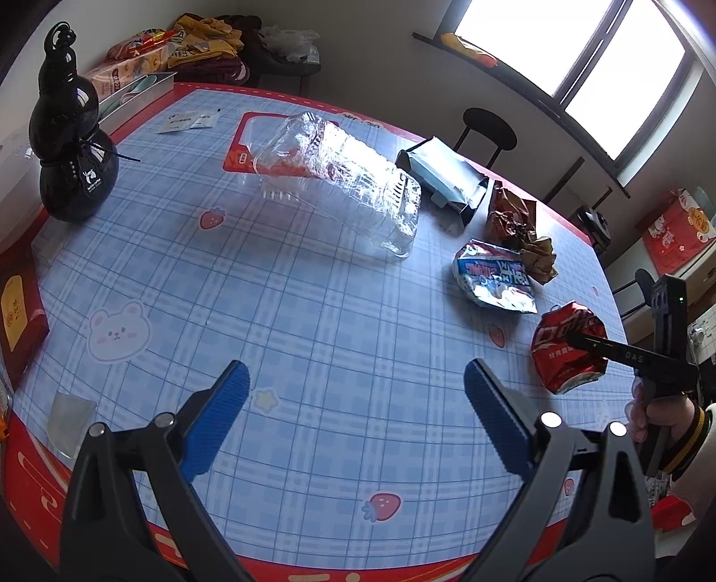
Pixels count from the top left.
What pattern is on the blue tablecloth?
Plaid with cartoon bear and strawberry prints
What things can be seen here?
Table, crumpled packaging, clear plastic tray, black gourd-shaped object, chairs, window, grippers
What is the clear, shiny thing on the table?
It is an empty clear plastic package or tray.
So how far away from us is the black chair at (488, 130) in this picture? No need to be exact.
~885mm
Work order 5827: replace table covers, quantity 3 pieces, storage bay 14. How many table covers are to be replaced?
The work order calls for 3 pieces.
